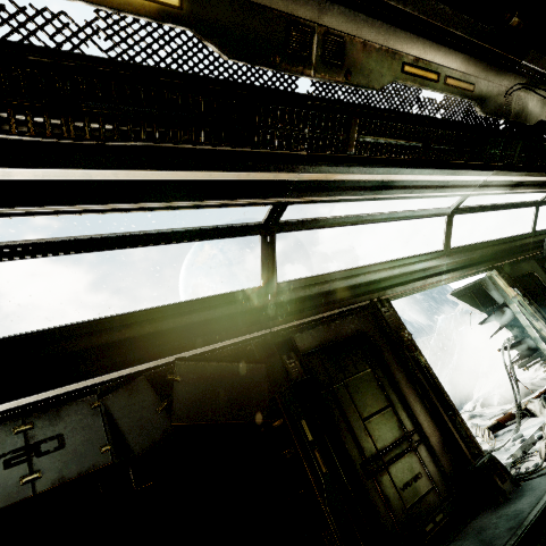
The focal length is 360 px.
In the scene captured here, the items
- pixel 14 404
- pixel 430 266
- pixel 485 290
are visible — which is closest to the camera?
pixel 14 404

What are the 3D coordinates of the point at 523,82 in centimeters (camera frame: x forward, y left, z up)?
(465, -343, 260)

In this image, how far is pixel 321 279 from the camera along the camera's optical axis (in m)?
4.56

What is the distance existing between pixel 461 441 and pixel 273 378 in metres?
2.45

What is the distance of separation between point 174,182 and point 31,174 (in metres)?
0.88

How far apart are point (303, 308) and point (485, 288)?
16.5 feet

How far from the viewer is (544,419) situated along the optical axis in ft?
19.0

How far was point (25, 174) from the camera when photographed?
2.35 meters

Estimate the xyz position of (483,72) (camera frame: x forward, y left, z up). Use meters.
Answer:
(4.15, -2.54, 2.41)

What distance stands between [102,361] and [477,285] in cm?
732

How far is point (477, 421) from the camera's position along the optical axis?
854cm

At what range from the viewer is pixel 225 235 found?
373 cm

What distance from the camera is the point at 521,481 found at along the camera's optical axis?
157 inches

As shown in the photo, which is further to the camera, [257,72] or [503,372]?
[503,372]

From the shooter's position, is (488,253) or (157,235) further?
(488,253)

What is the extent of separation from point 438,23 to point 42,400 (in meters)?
5.12

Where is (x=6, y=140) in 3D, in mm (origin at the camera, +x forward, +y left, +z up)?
(2165, 1461, 733)

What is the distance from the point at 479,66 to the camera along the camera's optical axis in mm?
4041

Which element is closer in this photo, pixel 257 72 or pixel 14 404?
pixel 257 72

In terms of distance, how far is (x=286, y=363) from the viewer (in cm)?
421

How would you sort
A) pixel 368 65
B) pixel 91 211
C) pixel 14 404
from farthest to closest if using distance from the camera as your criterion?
1. pixel 368 65
2. pixel 14 404
3. pixel 91 211

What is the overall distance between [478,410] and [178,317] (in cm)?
1111

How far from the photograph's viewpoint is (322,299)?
183 inches
